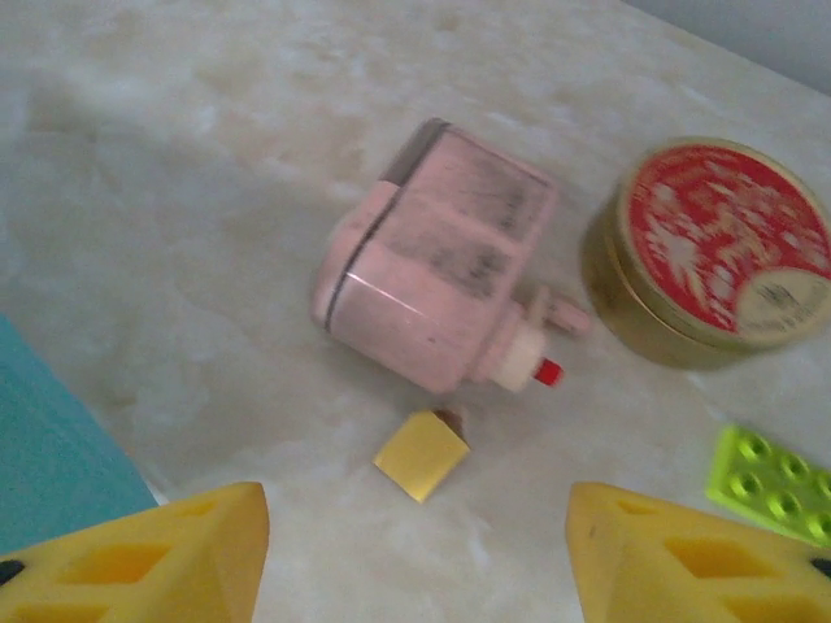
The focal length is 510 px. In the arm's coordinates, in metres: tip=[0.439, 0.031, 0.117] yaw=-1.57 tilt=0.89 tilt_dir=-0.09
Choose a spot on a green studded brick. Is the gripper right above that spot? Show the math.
Green studded brick: at (774, 479)
Where the gripper would land: (386, 532)
Error right in the picture ≈ 0.153 m
Error up in the picture ≈ 0.018 m
Picture right, in the arm's axes = (cos(yaw), sin(yaw)) = (cos(-1.57), sin(-1.57)) = (0.001, -1.000)
Picture up, in the arm's axes = (-sin(yaw), cos(yaw)) = (1.000, 0.001)
Move = error right · picture right + error up · picture up = 0.153 · (0.001, -1.000) + 0.018 · (1.000, 0.001) = (0.018, -0.153) m
New position = tip + move = (0.439, 0.031) + (0.018, -0.153) = (0.457, -0.122) m
Length of the move = √(0.018² + (-0.153)²) = 0.154 m
Lined up (within 0.02 m)? 0.154 ≥ 0.02, so no
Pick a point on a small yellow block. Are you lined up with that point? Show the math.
Small yellow block: at (420, 454)
Where the gripper would land: (386, 532)
Error right in the picture ≈ 0.012 m
Error up in the picture ≈ 0.027 m
Picture right, in the arm's axes = (cos(yaw), sin(yaw)) = (cos(-1.57), sin(-1.57)) = (0.001, -1.000)
Picture up, in the arm's axes = (-sin(yaw), cos(yaw)) = (1.000, 0.001)
Move = error right · picture right + error up · picture up = 0.012 · (0.001, -1.000) + 0.027 · (1.000, 0.001) = (0.027, -0.012) m
New position = tip + move = (0.439, 0.031) + (0.027, -0.012) = (0.466, 0.019) m
Length of the move = √(0.027² + (-0.012)²) = 0.030 m
Lined up (within 0.02 m)? 0.030 ≥ 0.02, so no
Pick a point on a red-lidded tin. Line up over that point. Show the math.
Red-lidded tin: at (708, 247)
Where the gripper would land: (386, 532)
Error right in the picture ≈ 0.125 m
Error up in the picture ≈ 0.103 m
Picture right, in the arm's axes = (cos(yaw), sin(yaw)) = (cos(-1.57), sin(-1.57)) = (0.001, -1.000)
Picture up, in the arm's axes = (-sin(yaw), cos(yaw)) = (1.000, 0.001)
Move = error right · picture right + error up · picture up = 0.125 · (0.001, -1.000) + 0.103 · (1.000, 0.001) = (0.103, -0.125) m
New position = tip + move = (0.439, 0.031) + (0.103, -0.125) = (0.542, -0.094) m
Length of the move = √(0.103² + (-0.125)²) = 0.162 m
Lined up before moving (within 0.02 m)? 0.162 ≥ 0.02, so no
